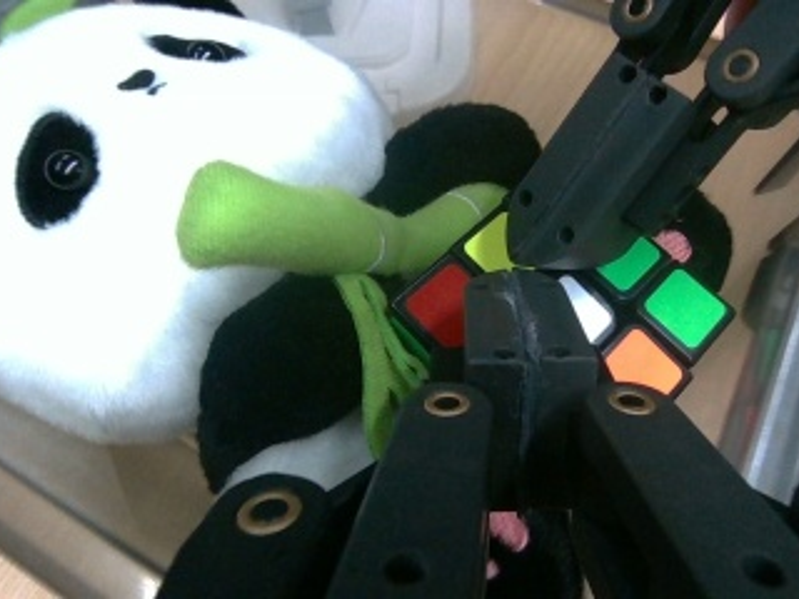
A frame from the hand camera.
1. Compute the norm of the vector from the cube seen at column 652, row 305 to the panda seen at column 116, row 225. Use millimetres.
113 mm
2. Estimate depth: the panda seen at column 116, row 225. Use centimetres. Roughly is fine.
12 cm
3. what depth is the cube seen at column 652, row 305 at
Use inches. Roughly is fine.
4 in
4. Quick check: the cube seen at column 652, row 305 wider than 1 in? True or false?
false
